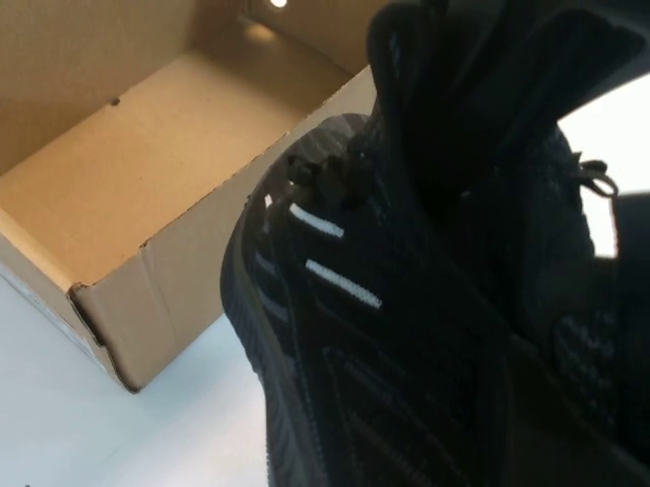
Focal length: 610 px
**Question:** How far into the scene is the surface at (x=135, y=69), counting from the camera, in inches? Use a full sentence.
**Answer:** In camera coordinates, the surface at (x=135, y=69) has a depth of 19.9 in.

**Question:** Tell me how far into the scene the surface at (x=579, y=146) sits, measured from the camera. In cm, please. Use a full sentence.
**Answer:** The distance from the camera to the surface at (x=579, y=146) is 49.1 cm.

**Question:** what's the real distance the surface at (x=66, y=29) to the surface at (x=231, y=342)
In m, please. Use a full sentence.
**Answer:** The segment joining the surface at (x=66, y=29) and the surface at (x=231, y=342) has a length of 0.251 m.

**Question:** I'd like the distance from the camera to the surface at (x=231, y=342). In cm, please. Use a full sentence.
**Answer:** The surface at (x=231, y=342) lies at roughly 39.2 cm from the camera.

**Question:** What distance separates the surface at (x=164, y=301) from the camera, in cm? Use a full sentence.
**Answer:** The camera sees the surface at (x=164, y=301) at a depth of 32.1 cm.

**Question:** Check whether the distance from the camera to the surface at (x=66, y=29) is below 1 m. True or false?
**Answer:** true

